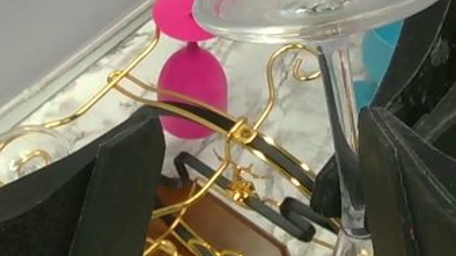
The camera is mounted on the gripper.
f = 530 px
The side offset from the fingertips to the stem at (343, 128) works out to 0.024 meters to the right.
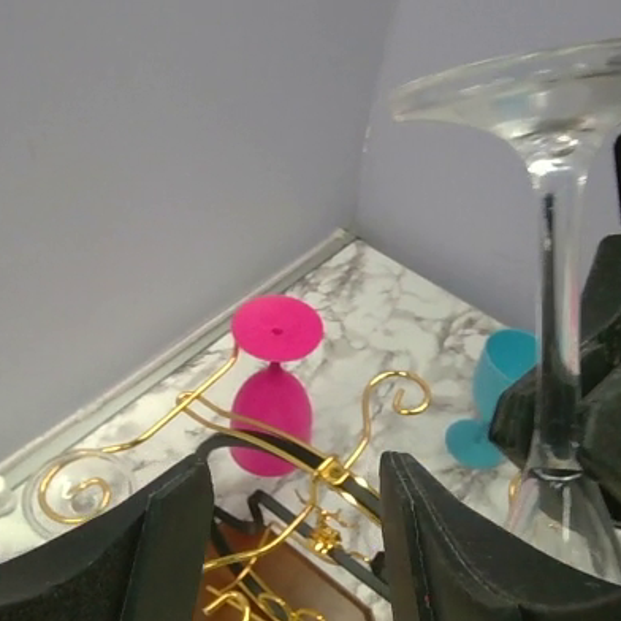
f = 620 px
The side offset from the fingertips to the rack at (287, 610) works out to 0.022 meters to the left.
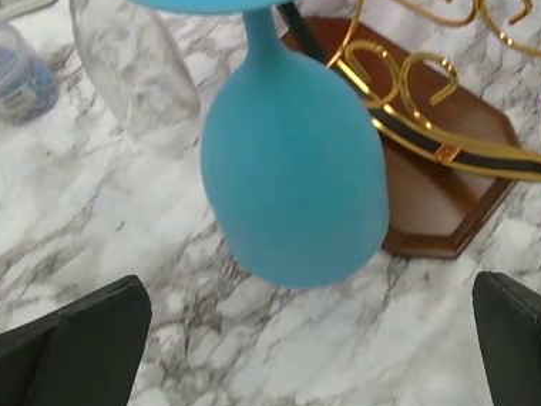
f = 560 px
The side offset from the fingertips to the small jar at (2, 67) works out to 0.232 meters to the left.
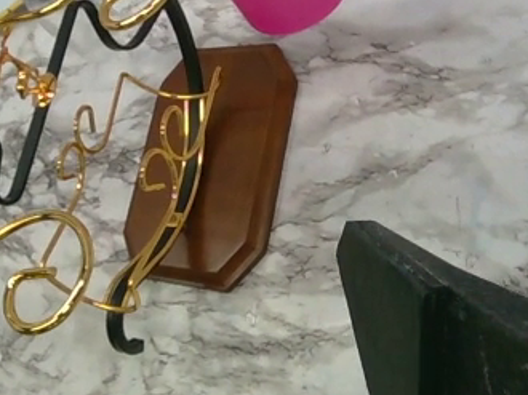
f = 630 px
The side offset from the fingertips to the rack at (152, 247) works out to 0.013 meters to the left.
